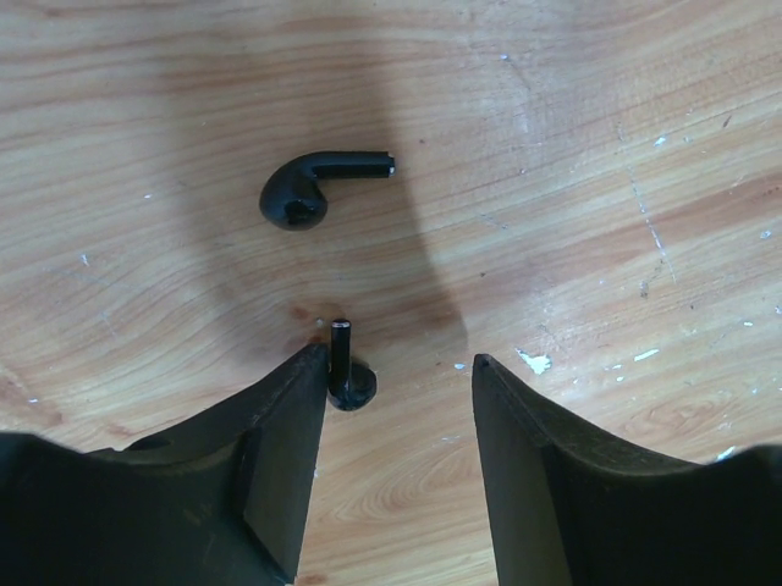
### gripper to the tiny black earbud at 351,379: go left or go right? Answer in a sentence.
It's left for the tiny black earbud at 351,379.

